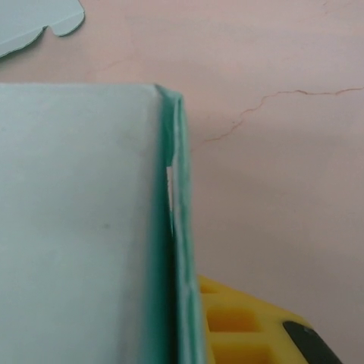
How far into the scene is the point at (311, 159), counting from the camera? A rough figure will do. 8 in
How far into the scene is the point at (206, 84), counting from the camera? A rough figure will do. 9 in
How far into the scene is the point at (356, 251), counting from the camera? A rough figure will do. 6 in
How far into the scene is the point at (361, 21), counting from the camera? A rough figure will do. 10 in
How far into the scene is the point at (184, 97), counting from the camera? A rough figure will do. 9 in
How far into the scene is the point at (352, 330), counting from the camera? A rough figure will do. 6 in
